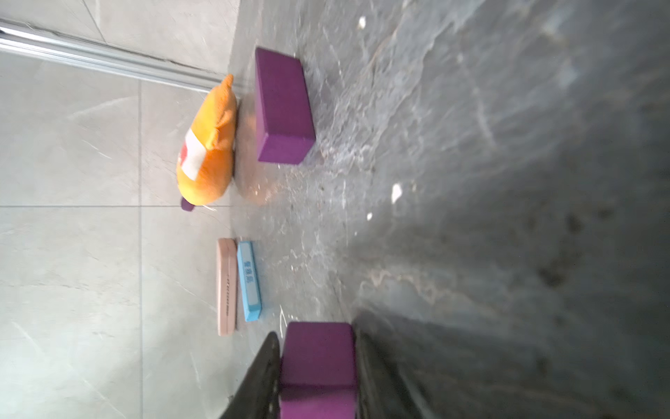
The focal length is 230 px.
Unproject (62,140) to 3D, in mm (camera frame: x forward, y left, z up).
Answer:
(454, 504, 125)

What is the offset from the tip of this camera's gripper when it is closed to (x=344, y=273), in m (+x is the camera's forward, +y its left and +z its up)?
(0.021, -0.010, 0.021)

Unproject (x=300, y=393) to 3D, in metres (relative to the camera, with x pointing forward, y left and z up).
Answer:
(0.078, 0.007, -0.057)

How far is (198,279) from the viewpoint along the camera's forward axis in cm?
55.9

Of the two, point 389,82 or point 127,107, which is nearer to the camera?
point 389,82

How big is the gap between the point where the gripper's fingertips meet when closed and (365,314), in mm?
21

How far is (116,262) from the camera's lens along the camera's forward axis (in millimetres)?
487

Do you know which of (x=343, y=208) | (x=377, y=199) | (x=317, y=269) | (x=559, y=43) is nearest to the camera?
(x=559, y=43)

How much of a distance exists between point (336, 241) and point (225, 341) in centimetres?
60.0

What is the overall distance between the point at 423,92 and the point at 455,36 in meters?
0.015

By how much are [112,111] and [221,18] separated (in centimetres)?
29.9

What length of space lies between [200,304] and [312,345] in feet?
1.882

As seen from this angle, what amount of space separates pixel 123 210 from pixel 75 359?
280 mm

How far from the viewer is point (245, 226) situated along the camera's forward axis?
33.9 cm

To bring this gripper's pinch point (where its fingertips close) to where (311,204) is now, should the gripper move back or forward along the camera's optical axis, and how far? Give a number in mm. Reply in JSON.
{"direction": "forward", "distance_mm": 52}

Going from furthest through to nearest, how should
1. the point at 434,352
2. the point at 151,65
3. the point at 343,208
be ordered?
the point at 151,65 > the point at 343,208 > the point at 434,352

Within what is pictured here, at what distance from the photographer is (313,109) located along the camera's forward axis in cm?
14.2

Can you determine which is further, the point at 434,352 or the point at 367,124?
the point at 367,124

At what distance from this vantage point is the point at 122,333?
0.488 m

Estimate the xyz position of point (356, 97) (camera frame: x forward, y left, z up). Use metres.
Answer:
(0.105, -0.015, 0.047)

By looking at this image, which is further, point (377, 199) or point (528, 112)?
point (377, 199)

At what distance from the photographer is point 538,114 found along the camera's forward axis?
5.0cm

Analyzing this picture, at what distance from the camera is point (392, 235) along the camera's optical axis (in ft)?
0.288

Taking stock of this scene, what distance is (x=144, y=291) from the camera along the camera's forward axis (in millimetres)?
507

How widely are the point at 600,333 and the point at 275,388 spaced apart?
0.085 meters

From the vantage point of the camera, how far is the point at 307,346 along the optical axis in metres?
0.090

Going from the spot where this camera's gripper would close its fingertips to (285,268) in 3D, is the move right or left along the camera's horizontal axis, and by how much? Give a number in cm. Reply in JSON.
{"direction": "left", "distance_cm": 3.1}
